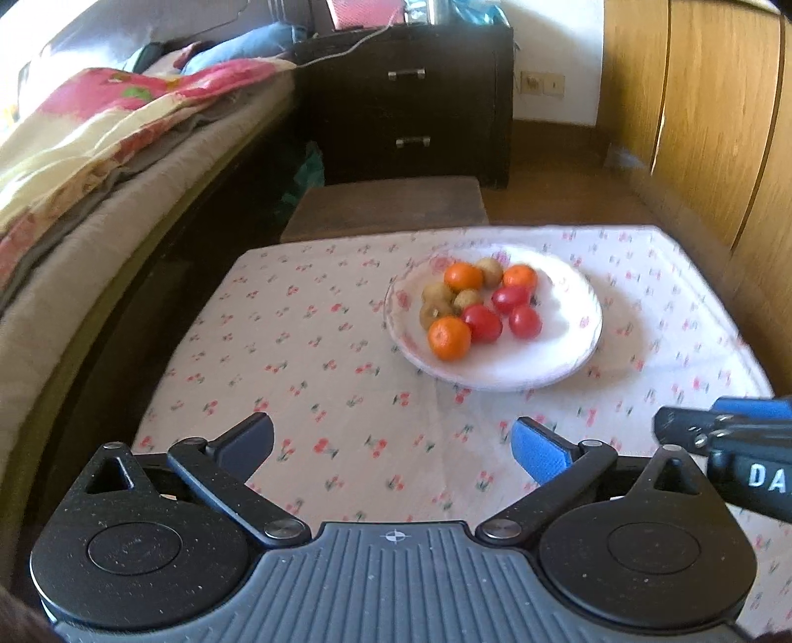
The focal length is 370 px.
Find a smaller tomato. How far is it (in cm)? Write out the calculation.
Pixel: (485, 324)
Endpoints: (474, 304), (492, 342)
Span in pixels = sqrt((492 - 474)^2 + (342 - 304)^2) = 42 px
Physical span ≈ 3.3 cm
Distance = focal length * physical span / span in pixels = 370 * 3.3 / 42 = 29.1 cm
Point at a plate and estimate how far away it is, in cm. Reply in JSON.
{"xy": [568, 304], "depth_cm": 30.8}
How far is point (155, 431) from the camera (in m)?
0.263
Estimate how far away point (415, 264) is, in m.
0.346
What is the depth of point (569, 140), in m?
1.169
